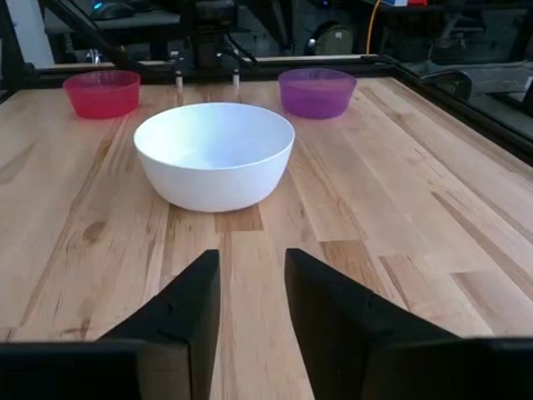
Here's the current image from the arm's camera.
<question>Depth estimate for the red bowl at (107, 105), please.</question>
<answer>Around 54.4 cm</answer>
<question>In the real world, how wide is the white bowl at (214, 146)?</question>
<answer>Around 13.6 cm</answer>
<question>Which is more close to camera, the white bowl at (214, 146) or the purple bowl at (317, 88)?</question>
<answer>The white bowl</answer>
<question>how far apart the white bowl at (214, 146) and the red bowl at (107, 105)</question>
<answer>Around 21.6 cm</answer>
